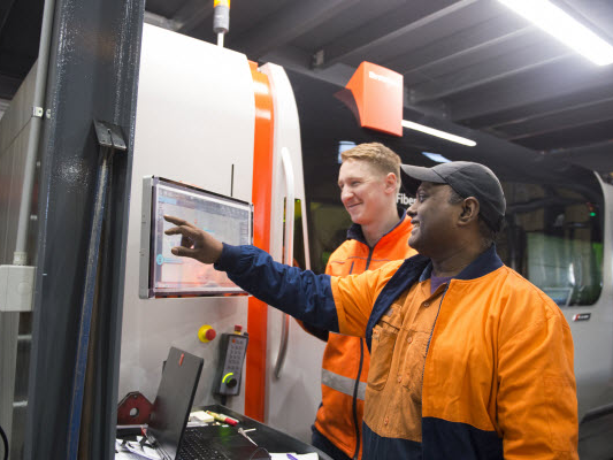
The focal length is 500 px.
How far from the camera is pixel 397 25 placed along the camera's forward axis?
403 cm

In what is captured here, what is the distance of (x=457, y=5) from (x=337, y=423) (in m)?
3.27

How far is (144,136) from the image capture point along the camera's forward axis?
1862 millimetres

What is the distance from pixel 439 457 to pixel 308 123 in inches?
63.7

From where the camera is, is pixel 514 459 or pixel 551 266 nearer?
pixel 514 459

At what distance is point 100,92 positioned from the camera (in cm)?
103

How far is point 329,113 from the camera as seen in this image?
253 cm

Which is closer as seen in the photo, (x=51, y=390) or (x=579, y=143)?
(x=51, y=390)

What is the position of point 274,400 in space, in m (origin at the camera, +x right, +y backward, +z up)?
(-0.14, -2.16, -0.74)

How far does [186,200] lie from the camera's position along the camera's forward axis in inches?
66.1

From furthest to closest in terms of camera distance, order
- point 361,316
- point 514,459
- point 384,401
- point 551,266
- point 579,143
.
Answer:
point 579,143 → point 551,266 → point 361,316 → point 384,401 → point 514,459

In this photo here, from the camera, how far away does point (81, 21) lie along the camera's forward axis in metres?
1.01

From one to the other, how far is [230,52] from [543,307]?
1684 millimetres

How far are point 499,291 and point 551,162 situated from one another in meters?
3.45

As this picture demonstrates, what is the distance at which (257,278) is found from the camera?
1669mm

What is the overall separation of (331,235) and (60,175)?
163cm

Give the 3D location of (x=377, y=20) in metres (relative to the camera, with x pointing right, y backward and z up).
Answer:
(0.59, -4.14, 1.74)

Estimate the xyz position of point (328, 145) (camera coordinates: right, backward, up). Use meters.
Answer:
(0.11, -2.47, 0.42)

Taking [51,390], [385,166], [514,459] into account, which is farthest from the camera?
[385,166]

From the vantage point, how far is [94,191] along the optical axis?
1.01 m

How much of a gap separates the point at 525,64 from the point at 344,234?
139 inches

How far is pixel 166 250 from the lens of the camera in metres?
1.64
